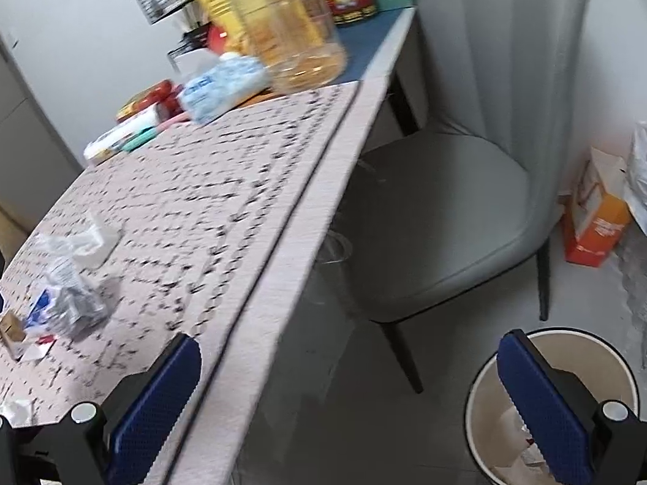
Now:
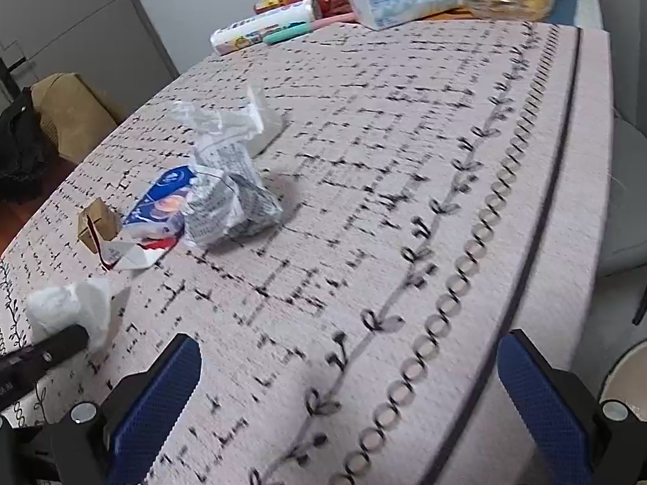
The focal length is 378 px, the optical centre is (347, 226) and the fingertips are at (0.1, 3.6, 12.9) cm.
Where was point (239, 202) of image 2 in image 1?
[74, 306]
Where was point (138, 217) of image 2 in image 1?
[31, 322]
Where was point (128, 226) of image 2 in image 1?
[27, 330]
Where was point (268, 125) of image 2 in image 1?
[107, 238]
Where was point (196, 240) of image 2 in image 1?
[59, 335]
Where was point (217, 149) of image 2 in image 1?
[59, 271]
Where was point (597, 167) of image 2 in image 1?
[314, 228]
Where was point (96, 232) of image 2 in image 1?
[7, 338]
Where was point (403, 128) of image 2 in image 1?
[187, 225]
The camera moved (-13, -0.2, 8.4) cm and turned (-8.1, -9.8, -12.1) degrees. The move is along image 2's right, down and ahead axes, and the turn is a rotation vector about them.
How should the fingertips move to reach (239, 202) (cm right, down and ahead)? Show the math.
Same point in image 1: (74, 306)
Lens distortion: too large to triangulate
Estimated depth ≈ 21.4 cm
Right of the camera ≈ -6.3 cm
Down from the camera ≈ -1.4 cm
Offset = (right, down, depth) - fingertips = (-6.3, -1.4, 21.4) - (0.1, 3.6, 12.9) = (-6.4, -5.0, 8.5) cm
Would the fingertips close on that exact spot? no
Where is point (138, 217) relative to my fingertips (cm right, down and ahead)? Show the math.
Same point in image 1: (31, 322)
Lens distortion: too large to triangulate
Estimated depth ≈ 26.4 cm
Right of the camera ≈ -16.4 cm
Down from the camera ≈ -0.7 cm
Offset = (right, down, depth) - fingertips = (-16.4, -0.7, 26.4) - (0.1, 3.6, 12.9) = (-16.5, -4.3, 13.5) cm
Would the fingertips close on that exact spot? no
